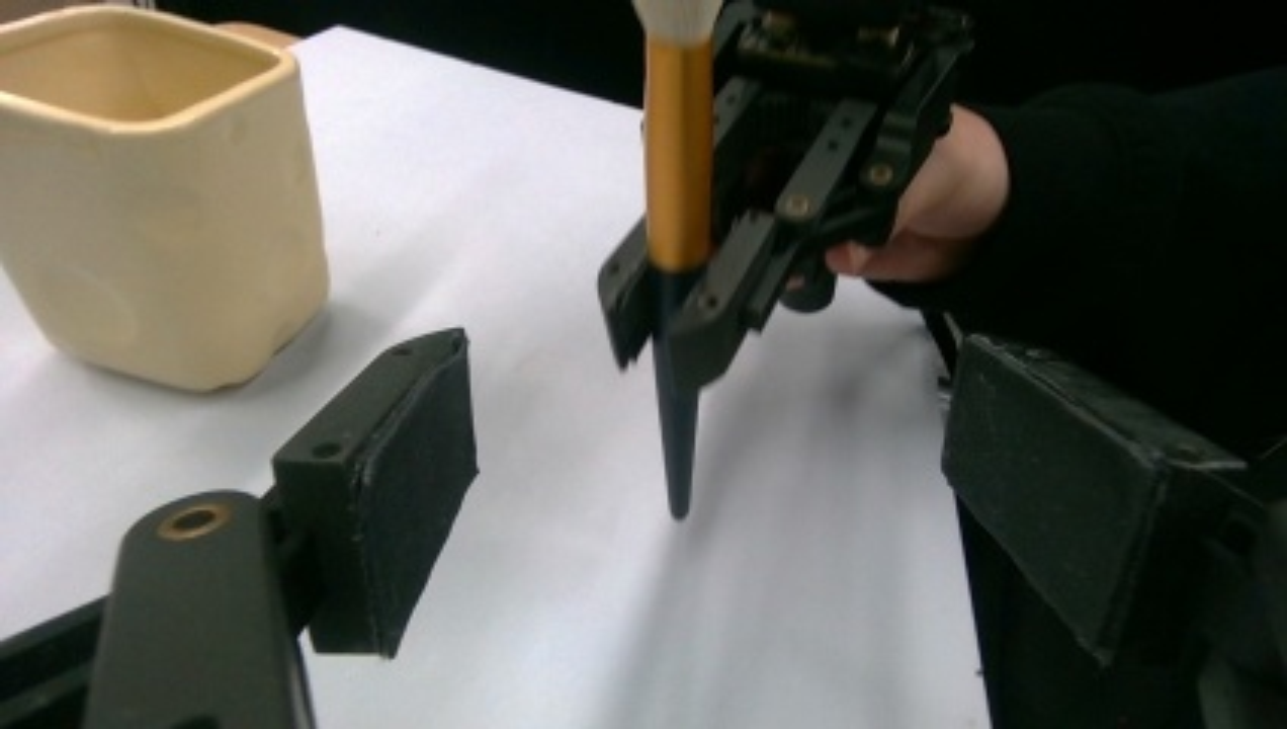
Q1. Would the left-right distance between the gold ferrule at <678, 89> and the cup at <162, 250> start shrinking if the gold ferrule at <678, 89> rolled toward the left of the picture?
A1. yes

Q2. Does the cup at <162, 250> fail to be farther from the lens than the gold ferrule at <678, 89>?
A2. no

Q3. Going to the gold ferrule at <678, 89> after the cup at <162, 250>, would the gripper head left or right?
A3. right

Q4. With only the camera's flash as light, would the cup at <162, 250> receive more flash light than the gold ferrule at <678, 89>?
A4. no

